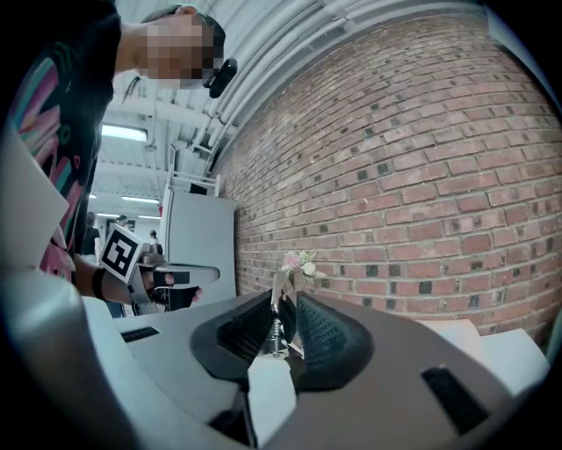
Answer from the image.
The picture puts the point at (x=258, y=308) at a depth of 86 mm.
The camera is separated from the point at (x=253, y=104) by 1225 mm.
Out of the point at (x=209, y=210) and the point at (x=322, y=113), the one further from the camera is the point at (x=209, y=210).
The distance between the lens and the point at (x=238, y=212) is 1231 mm.
